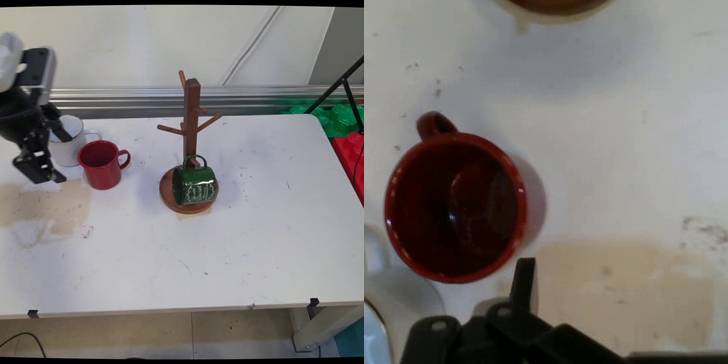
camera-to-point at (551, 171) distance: 41.0 centimeters
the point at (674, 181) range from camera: 38.7 centimeters
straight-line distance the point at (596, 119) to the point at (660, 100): 5.2 centimeters
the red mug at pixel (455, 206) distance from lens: 42.7 centimeters
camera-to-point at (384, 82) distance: 44.4 centimeters
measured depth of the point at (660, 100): 39.2 centimeters
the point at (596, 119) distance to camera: 40.2 centimeters
